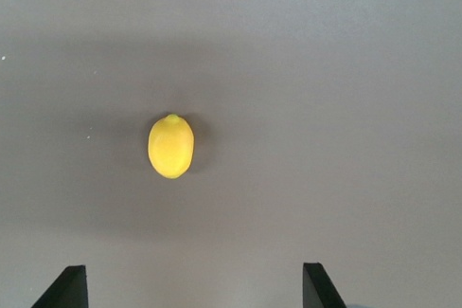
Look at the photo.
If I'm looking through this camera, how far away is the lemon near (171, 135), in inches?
19.2 inches
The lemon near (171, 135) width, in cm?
6.1 centimetres
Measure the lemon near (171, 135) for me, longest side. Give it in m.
0.087 metres
